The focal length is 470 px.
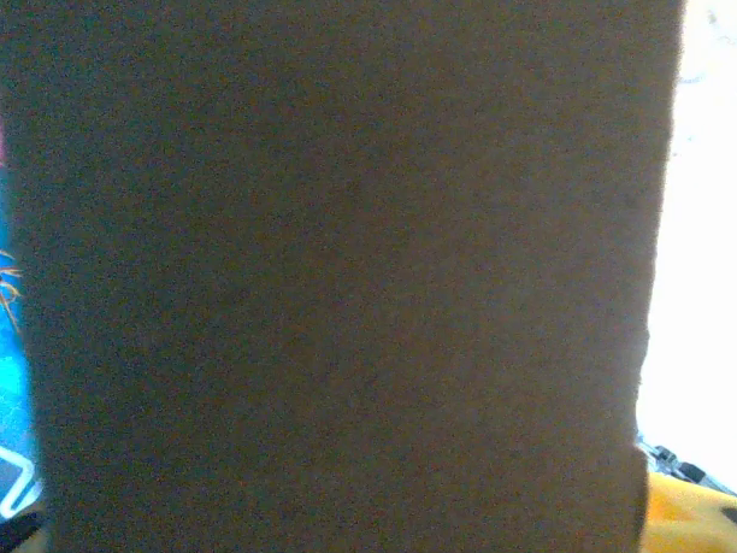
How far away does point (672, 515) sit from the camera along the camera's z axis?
0.197 ft

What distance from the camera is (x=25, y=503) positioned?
0.80 meters

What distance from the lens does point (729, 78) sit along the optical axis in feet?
0.21

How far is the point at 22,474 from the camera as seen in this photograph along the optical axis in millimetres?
791

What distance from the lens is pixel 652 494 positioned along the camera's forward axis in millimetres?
65

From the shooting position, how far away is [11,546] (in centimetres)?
5.7

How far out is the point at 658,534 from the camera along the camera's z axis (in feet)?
0.19

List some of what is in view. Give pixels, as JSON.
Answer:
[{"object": "box", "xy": [337, 280]}]
